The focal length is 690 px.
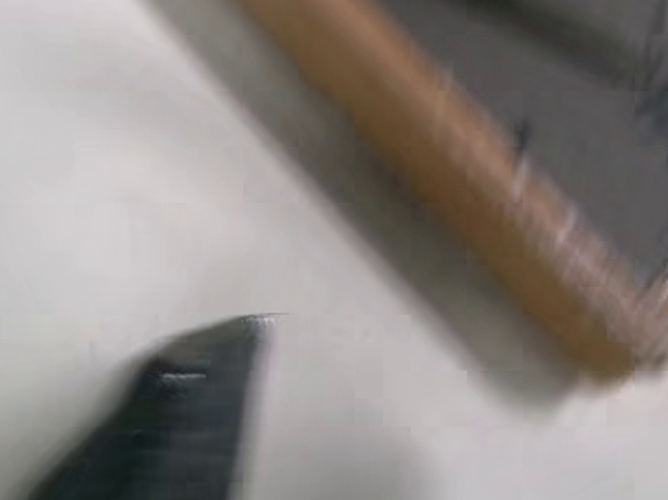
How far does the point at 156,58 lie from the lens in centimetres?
15.5

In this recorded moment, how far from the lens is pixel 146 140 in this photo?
0.470 feet

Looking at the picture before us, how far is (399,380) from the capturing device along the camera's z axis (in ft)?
0.418

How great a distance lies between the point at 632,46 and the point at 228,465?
0.451ft

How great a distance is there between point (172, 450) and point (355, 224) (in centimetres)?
8.0

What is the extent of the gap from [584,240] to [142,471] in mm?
93

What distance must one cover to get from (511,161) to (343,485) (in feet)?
0.223

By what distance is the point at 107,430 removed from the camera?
6.9 centimetres

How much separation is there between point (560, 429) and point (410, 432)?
0.103 feet

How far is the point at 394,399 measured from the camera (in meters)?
0.125

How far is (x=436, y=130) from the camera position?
5.39 inches

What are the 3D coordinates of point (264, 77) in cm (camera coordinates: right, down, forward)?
(-1.5, -3.8, 15.8)

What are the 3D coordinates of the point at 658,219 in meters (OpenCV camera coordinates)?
(0.066, -0.006, 0.136)

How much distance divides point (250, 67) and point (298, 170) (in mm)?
29

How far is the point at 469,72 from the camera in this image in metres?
0.142

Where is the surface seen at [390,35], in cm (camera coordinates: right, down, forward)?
(1.2, -4.3, 14.1)

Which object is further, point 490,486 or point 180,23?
point 180,23

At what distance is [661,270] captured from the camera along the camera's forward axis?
0.129m

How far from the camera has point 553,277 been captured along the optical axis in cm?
13.1
